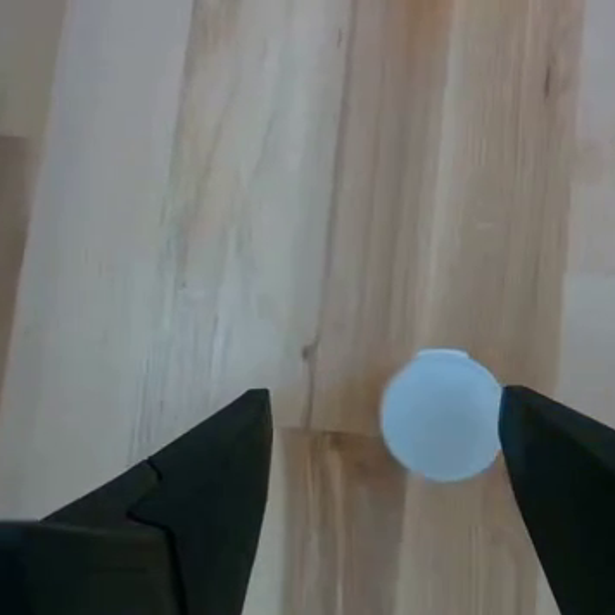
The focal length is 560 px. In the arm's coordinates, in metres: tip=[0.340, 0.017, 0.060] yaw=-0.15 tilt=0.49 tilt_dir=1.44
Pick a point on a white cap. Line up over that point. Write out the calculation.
White cap: at (441, 415)
Spot straight below the gripper: (383, 413)
Error right in the image ≈ 0.012 m
Error up in the image ≈ 0.000 m
Image right, in the arm's axes = (cos(yaw), sin(yaw)) = (cos(-0.15), sin(-0.15)) = (0.989, -0.149)
Image up, in the arm's axes = (-sin(yaw), cos(yaw)) = (0.149, 0.989)
Move = error right × image right + error up × image up = 0.012 × (0.989, -0.149) + 0.000 × (0.149, 0.989) = (0.012, -0.002) m
Target = tip + move = (0.340, 0.017) + (0.012, -0.002) = (0.352, 0.015) m
Length of the move = √(0.012² + (-0.002)²) = 0.012 m
Lined up before moving (within 0.02 m)? 0.012 < 0.02, so yes
